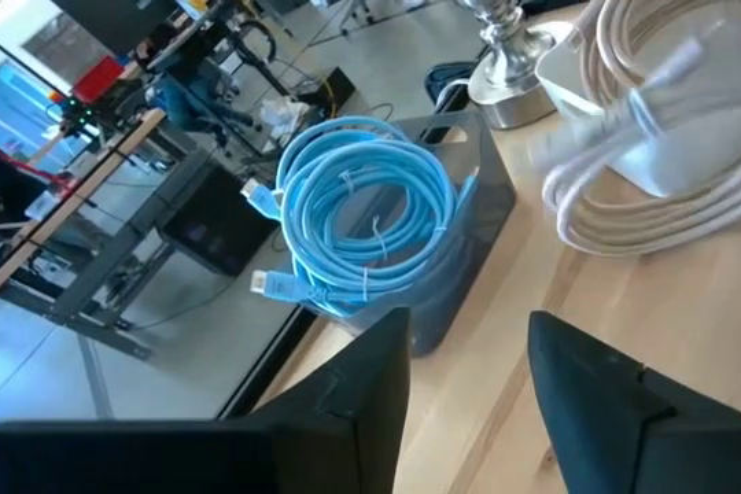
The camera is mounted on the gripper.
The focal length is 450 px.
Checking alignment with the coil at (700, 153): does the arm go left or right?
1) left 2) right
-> 2
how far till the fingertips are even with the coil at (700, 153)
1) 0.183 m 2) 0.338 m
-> 1
